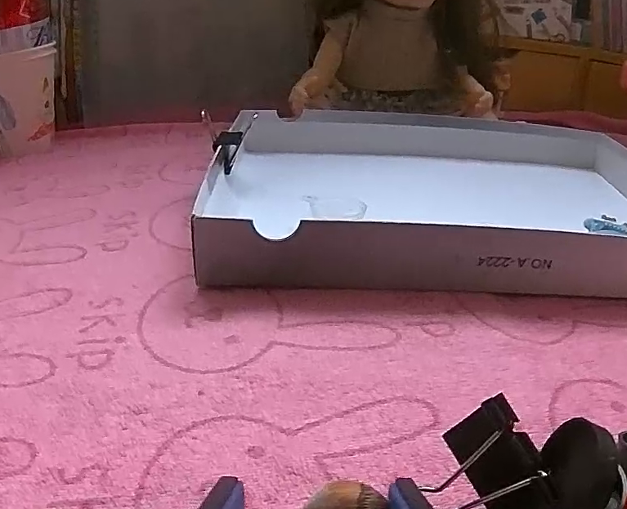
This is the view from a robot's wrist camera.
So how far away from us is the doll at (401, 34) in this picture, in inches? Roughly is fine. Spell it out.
Twenty-one inches
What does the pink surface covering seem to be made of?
It seems to be made of soft, fuzzy fabric.
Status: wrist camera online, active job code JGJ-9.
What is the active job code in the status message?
The active job code is JGJ-9.
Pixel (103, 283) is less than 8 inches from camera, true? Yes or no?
No
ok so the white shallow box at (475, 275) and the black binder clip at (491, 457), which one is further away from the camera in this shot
The white shallow box
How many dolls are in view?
There is one doll.
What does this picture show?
A shallow open box sits on a pink cloth with rabbit drawings, with a long-haired doll behind it and gripper tips at the bottom edge.
